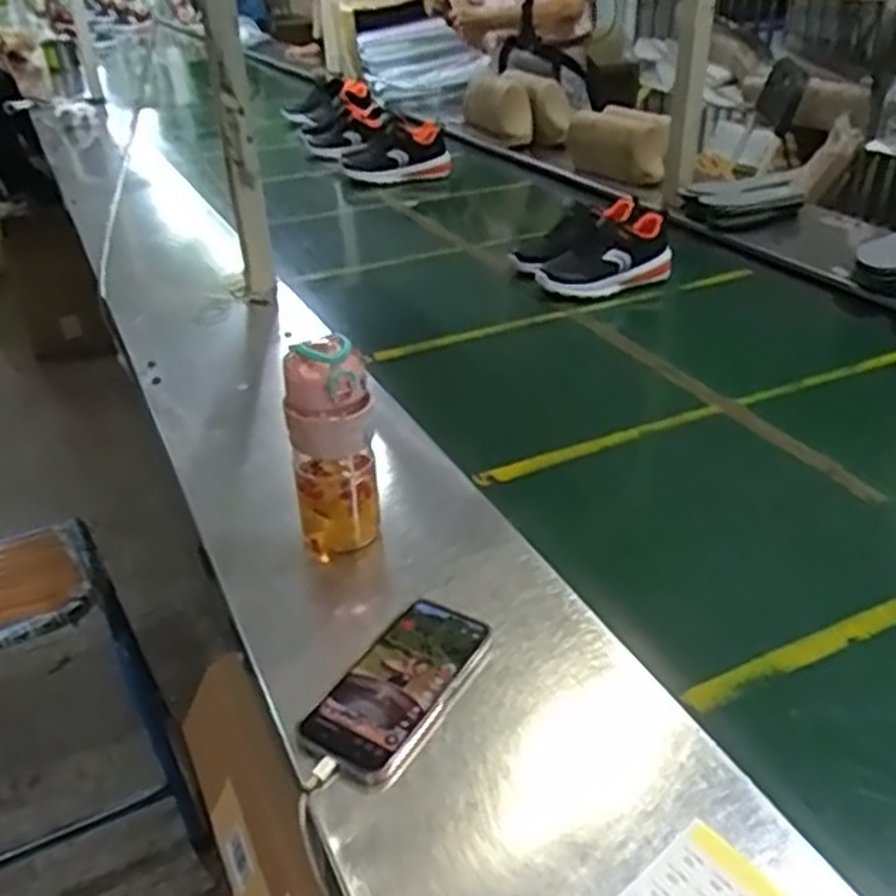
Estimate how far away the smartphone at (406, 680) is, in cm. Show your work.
Edges: (464, 613), (337, 764)
True span across the view ≈ 14.9 cm
Span in the image = √((464 - 337)² + (764 - 613)²) = 197 px
Focal length ≈ 850 px
Depth = focal length × true span / span in the image = 850 × 14.9 / 197 = 64.3 cm
